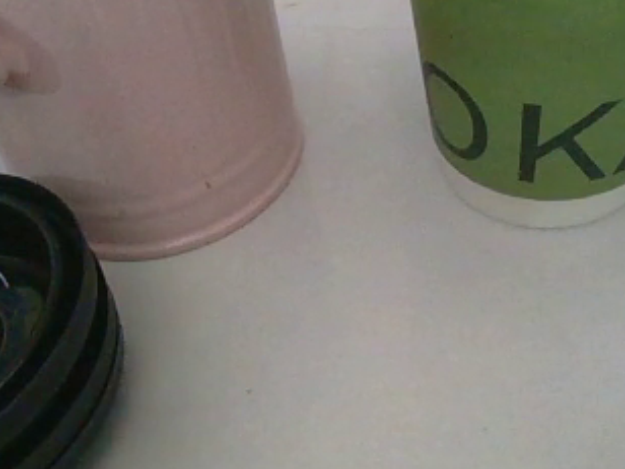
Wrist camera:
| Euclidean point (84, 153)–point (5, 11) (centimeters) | 4.1 |
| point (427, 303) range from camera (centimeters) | 20.9 |
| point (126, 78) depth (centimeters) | 19.2 |
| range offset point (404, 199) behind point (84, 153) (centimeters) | 3.1 |
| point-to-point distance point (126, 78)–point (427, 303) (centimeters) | 9.4 |
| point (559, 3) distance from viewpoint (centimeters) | 16.3 |
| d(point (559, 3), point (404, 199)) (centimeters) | 8.6 |
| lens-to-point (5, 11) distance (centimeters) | 17.7 |
